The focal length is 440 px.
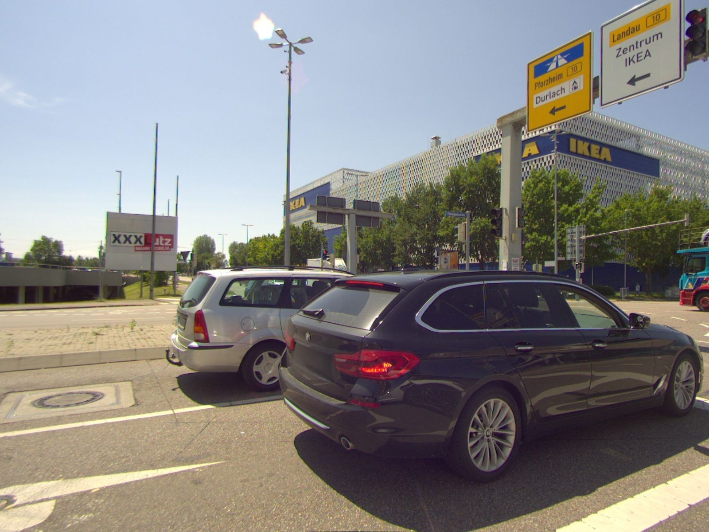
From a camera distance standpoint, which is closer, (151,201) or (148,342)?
(148,342)

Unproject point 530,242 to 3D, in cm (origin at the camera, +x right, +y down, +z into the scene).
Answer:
(2074, -267, 5135)

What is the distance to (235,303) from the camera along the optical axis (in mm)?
5314

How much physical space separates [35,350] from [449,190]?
63.5 meters

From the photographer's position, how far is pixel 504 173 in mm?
12419

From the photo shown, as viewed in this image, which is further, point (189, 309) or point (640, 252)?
point (640, 252)

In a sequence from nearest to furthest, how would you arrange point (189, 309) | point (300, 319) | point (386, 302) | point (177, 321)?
point (386, 302), point (300, 319), point (189, 309), point (177, 321)

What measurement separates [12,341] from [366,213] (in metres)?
24.1

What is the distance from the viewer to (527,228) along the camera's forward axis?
53.0 m

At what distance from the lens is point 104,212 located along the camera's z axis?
33157 mm

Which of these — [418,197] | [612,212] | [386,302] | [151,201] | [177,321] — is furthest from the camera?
[418,197]

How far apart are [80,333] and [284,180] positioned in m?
16.5

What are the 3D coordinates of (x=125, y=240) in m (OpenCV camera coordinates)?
(-17.61, -1.86, 33.71)

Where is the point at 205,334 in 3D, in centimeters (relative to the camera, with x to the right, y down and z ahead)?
(-170, 75, 500)

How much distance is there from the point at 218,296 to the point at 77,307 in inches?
771

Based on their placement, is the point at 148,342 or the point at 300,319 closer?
the point at 300,319

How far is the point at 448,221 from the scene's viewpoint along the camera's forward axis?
6355cm

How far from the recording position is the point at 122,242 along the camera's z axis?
1323 inches

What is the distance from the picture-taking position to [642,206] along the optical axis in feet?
171

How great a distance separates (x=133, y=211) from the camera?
33935 millimetres

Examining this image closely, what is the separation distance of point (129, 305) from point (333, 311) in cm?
2200

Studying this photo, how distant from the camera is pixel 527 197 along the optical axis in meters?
52.7

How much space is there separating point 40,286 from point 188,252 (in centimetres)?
1969
